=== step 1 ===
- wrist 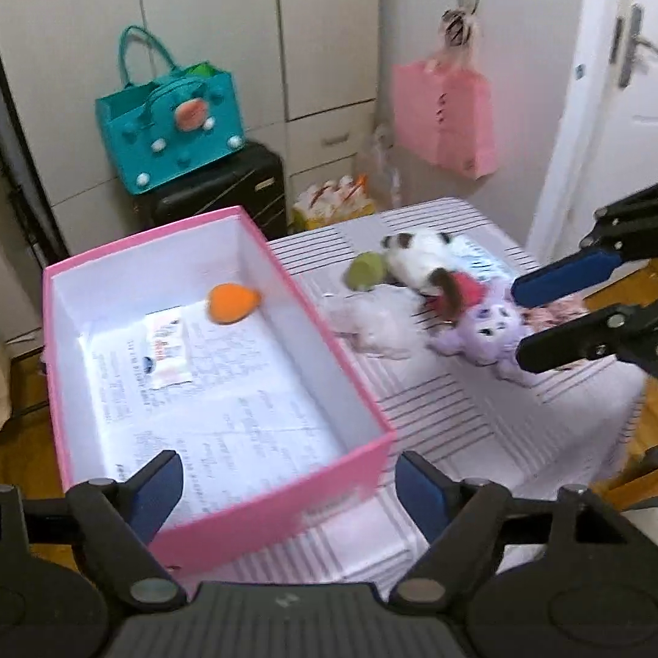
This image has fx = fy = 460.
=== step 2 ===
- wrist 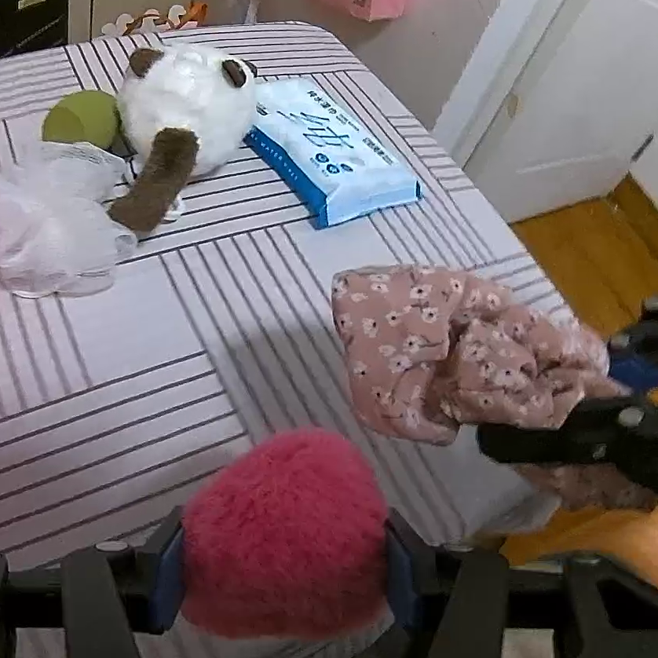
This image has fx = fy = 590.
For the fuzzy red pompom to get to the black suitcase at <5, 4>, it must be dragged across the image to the left.
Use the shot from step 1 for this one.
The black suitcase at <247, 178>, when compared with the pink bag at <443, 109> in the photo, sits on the left.
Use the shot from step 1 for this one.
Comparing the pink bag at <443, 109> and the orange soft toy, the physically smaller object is the orange soft toy.
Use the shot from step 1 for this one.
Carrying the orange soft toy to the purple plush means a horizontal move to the right in the frame.
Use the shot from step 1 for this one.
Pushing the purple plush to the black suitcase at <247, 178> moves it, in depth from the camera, farther
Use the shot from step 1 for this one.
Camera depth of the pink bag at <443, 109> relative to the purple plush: farther.
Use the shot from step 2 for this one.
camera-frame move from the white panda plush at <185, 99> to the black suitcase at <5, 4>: 0.338 m left, 0.400 m up and 0.378 m forward
